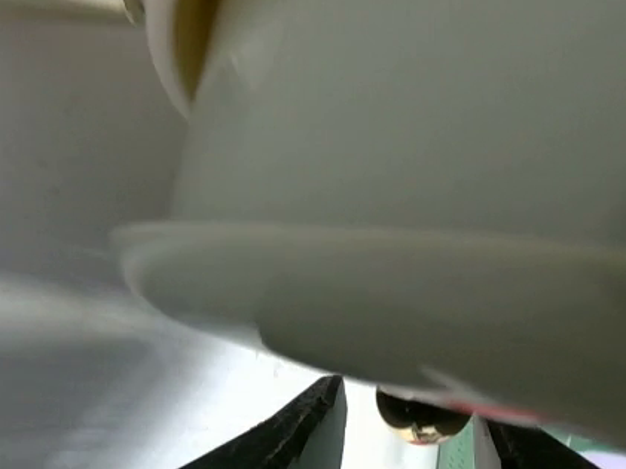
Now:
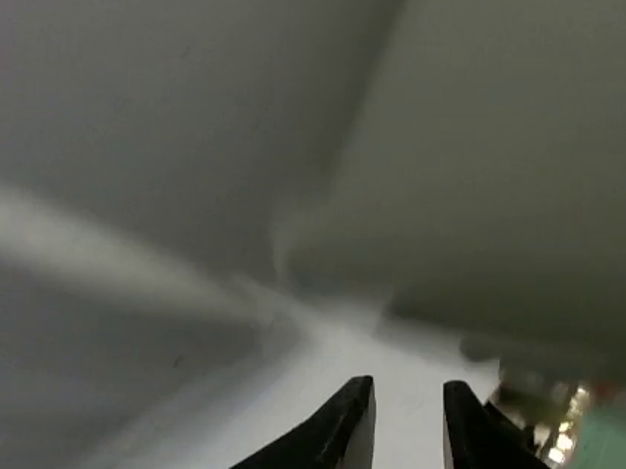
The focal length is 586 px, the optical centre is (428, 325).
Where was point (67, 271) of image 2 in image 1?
out of view
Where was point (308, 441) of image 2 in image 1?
on the gripper
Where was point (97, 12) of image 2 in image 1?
out of view
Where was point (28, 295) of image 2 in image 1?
out of view
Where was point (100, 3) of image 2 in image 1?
out of view
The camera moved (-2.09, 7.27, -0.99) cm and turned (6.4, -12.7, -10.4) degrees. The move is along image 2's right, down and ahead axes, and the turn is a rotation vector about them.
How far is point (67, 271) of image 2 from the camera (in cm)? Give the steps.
Match in image 1: out of view, so can't triangulate
Estimated depth ≈ 10.1 cm
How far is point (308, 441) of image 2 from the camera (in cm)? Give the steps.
Match in image 1: it moves with the camera, so can't triangulate
Estimated depth ≈ 10.1 cm
